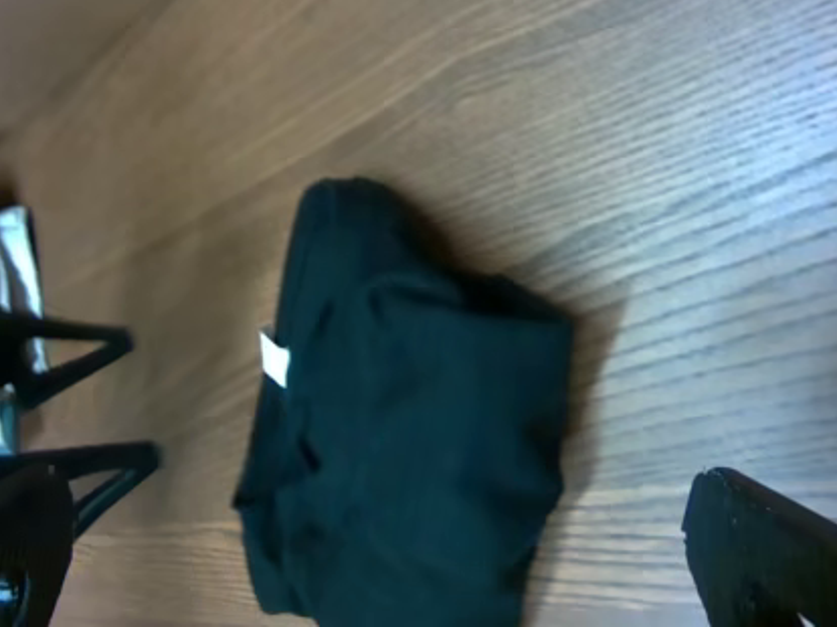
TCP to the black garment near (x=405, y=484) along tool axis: 0.153 metres
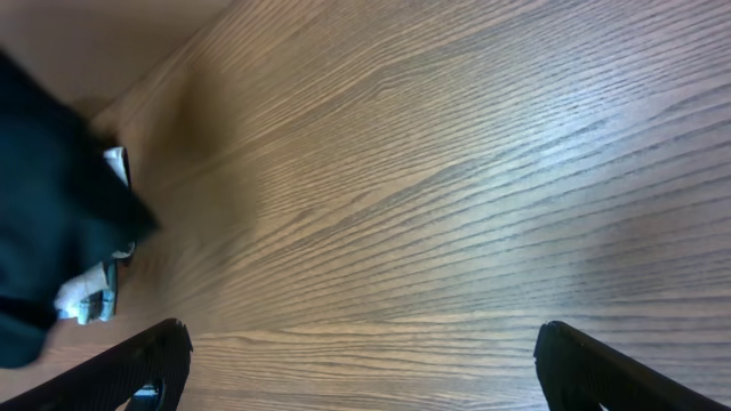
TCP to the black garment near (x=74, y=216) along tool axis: 0.176 metres
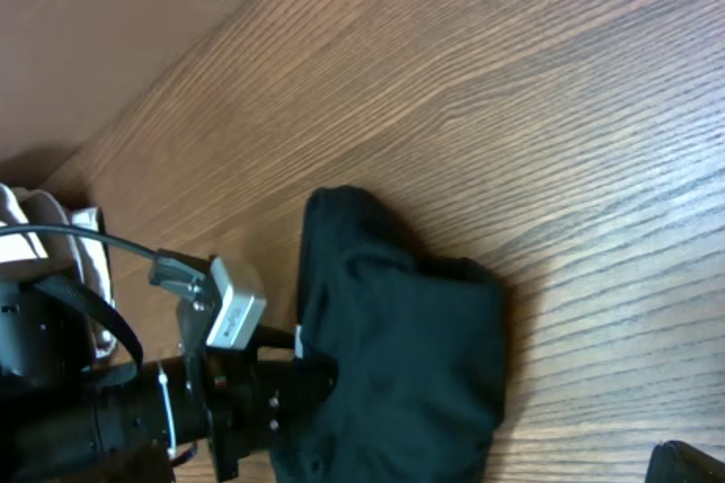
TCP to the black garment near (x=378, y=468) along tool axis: 0.180 metres
